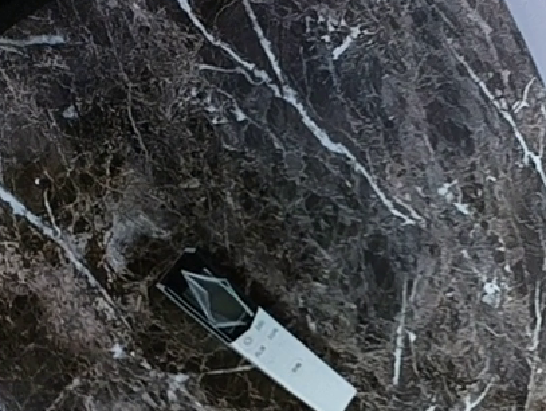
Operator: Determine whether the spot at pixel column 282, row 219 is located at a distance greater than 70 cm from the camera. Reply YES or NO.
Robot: NO
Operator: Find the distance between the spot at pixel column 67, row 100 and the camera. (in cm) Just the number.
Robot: 24.2
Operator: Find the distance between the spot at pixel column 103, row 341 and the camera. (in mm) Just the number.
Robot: 246
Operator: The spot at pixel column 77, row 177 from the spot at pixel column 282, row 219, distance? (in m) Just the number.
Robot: 0.133
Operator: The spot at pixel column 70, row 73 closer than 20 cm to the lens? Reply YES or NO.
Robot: NO
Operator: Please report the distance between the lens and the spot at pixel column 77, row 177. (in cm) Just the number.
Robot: 24.4
